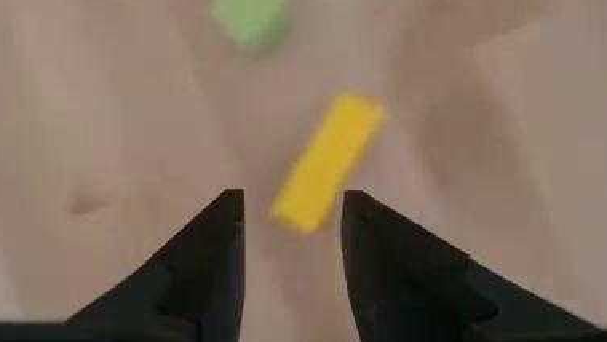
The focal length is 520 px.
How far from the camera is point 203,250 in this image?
0.074 m

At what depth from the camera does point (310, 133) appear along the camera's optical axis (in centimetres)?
27.8

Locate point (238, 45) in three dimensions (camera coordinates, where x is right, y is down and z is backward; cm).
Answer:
(-3.6, -7.0, -28.1)

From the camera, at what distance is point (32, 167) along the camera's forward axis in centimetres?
28.4

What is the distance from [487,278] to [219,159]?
0.729 ft

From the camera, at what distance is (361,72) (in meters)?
0.278

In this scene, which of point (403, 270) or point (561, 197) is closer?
point (403, 270)

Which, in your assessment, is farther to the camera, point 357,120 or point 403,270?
point 357,120

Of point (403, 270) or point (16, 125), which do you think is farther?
point (16, 125)

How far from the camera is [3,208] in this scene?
284 millimetres

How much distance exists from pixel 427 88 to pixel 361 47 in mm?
41

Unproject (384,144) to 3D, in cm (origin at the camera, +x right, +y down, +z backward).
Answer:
(4.2, -1.4, -27.6)

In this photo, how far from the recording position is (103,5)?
0.284 meters

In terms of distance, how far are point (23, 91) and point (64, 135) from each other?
0.038 metres

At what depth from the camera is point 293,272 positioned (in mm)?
277

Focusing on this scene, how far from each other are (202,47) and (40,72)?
9.9cm

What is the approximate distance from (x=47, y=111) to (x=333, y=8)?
17.4 centimetres

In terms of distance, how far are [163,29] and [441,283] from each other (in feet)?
0.832

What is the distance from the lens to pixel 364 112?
0.264 metres

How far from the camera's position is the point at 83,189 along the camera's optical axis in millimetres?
282

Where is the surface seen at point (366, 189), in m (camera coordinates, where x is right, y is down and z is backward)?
(0.032, 0.009, -0.276)
